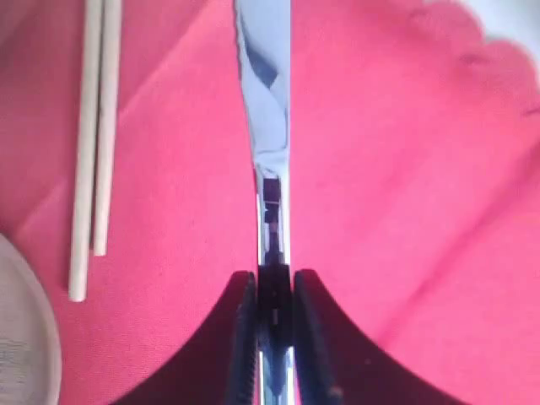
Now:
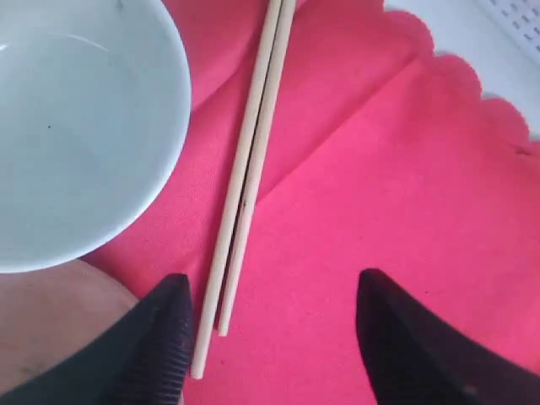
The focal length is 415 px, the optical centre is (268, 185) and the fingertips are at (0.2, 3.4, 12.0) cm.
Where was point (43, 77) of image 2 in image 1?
out of view
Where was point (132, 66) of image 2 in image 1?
out of view
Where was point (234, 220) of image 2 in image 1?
[95, 131]
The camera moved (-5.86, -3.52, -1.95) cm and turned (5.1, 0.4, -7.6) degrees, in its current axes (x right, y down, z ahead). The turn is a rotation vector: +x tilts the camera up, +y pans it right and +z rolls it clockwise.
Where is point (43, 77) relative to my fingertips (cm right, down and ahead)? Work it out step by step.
In image 1: out of view, so can't triangulate
Depth by eye ≈ 20.2 cm
Right of the camera ≈ -10.8 cm
Down from the camera ≈ -5.2 cm
Offset = (right, down, depth) − fingertips = (-10.8, -5.2, 20.2) − (0.2, 3.4, 12.0) = (-11.0, -8.6, 8.2) cm
If I closed now, would that point be between the fingertips? no
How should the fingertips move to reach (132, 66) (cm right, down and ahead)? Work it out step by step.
In image 1: out of view, so can't triangulate
Depth by eye ≈ 19.7 cm
Right of the camera = (x − centre x) × depth / focal length = (132 − 268) × 19.7 / 415 = -6.5 cm
Down from the camera = (y − centre y) × depth / focal length = (66 − 185) × 19.7 / 415 = -5.6 cm
Offset = (right, down, depth) − fingertips = (-6.5, -5.6, 19.7) − (0.2, 3.4, 12.0) = (-6.7, -9.0, 7.7) cm
If I closed now, would that point be between the fingertips? no
